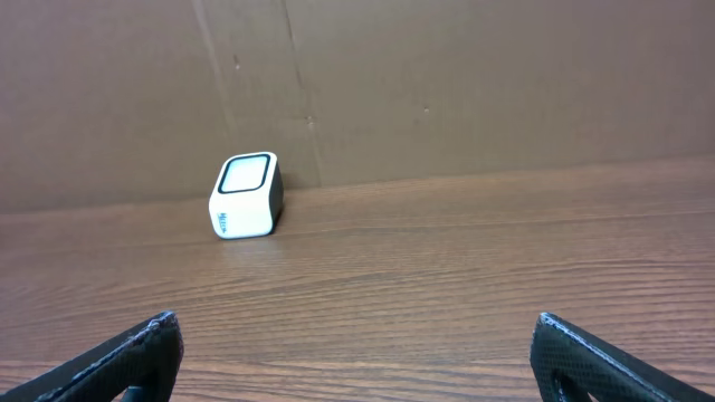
**between the cardboard wall at pixel x=448, y=77 and the spot at x=434, y=258 which is further from camera
Reply in plain English.**
Out of the cardboard wall at pixel x=448, y=77 and the spot at x=434, y=258, the one further from the camera is the cardboard wall at pixel x=448, y=77.

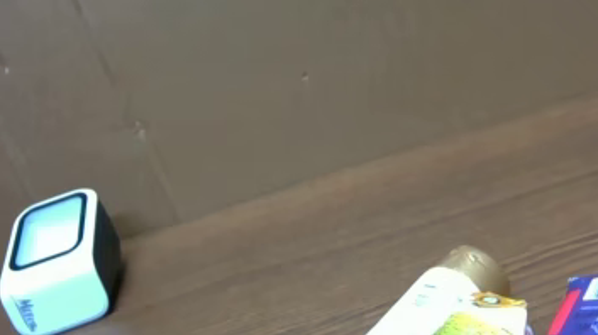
**between the brown cardboard wall at pixel x=300, y=27 and the spot at x=564, y=171 which is further from camera
Reply in plain English.**
Out of the brown cardboard wall at pixel x=300, y=27 and the spot at x=564, y=171, the one further from the camera is the brown cardboard wall at pixel x=300, y=27.

